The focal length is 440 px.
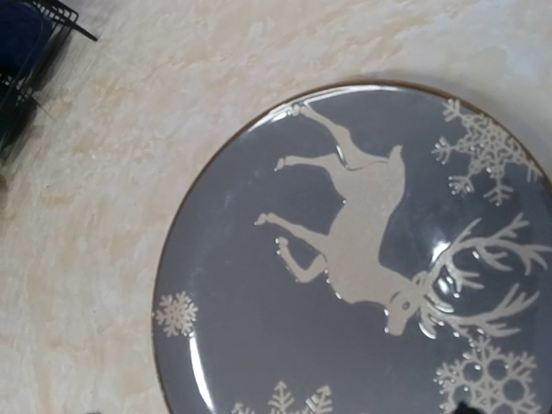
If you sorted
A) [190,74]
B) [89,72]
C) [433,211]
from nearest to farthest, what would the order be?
1. [433,211]
2. [190,74]
3. [89,72]

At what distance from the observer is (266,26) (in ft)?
0.987

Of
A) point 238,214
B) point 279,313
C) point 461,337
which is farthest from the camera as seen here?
point 238,214

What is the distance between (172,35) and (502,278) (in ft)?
1.059

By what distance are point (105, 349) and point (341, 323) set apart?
18.3 centimetres

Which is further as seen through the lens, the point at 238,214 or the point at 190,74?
the point at 190,74

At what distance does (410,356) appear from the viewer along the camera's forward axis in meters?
0.176

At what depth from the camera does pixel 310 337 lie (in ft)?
0.671

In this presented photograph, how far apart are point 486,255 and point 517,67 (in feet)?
0.322

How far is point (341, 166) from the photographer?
0.719 feet

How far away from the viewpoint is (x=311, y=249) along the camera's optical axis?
0.218 meters

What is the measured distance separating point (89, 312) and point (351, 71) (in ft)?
0.828

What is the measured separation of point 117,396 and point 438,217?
23.2 cm

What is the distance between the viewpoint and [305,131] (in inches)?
9.08

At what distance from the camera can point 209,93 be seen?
1.020 ft

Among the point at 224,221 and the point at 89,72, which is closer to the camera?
the point at 224,221

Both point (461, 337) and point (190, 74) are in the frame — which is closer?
point (461, 337)

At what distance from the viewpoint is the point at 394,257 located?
0.194 metres

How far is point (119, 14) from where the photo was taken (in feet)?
1.435

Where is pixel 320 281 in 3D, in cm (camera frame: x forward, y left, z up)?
(21.1, -2.4, -3.6)

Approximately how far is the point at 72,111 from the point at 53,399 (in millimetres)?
278

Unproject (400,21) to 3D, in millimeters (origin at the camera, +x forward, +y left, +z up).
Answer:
(239, -75, 108)

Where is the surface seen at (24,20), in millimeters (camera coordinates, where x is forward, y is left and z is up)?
(445, 285, 216)
